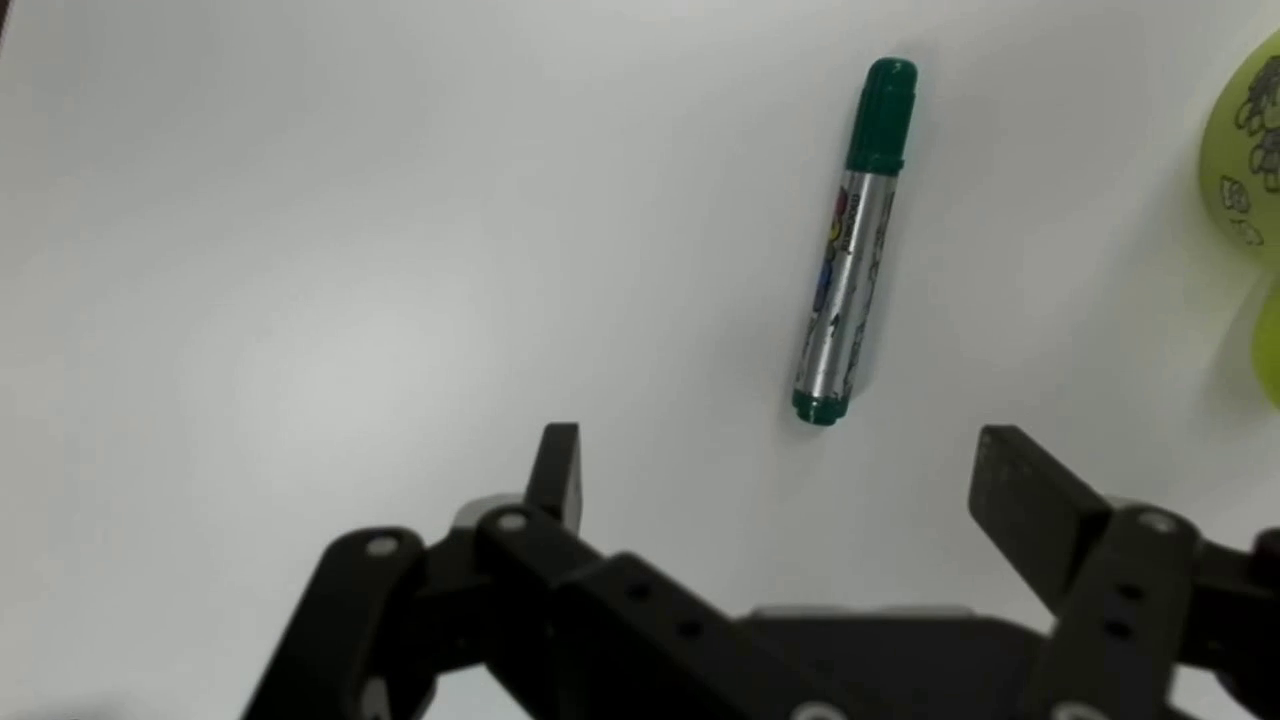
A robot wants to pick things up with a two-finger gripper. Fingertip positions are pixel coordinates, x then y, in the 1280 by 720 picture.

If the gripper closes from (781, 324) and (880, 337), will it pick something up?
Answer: Yes

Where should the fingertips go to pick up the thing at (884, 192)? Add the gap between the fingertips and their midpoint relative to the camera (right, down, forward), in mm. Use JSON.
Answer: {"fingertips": [[792, 239], [910, 256]], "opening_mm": 40, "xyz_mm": [70, -39, 250]}

